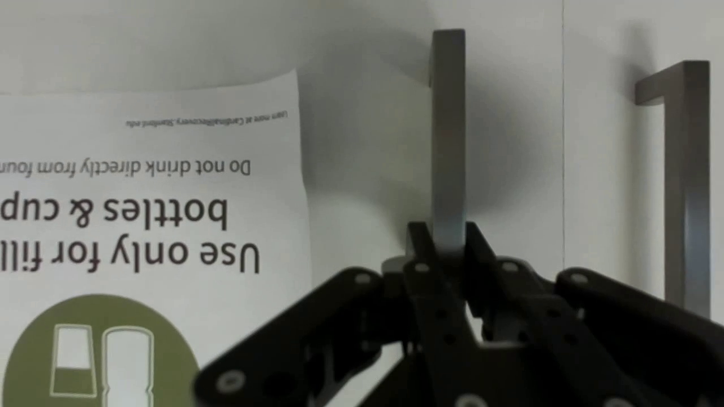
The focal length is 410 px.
Q1. The point at (688, 245) is how far from the camera, in inches?
A1. 7.3

Q2. distance from camera to the point at (158, 117), in inches?
A2. 8.4

Q3. how far the point at (701, 72) from the point at (550, 306)
Report lengths in inches.
A3. 6.4

Q4. how much behind the point at (550, 306) is the point at (218, 219)
Report lengths in inches.
A4. 4.4

Q5. What distance separates the point at (63, 191) from the camera, in inches?
A5. 8.4

Q6. Give me the direct distance from the point at (382, 89) to the point at (63, 191). Report lengths in inches.
A6. 6.8

Q7. Tell me the distance from the viewpoint to the point at (701, 72). Report lengths in inches.
A7. 7.4

Q8. What is the Euclidean distance between the point at (688, 245) and the point at (218, 219), in inches?
A8. 8.7

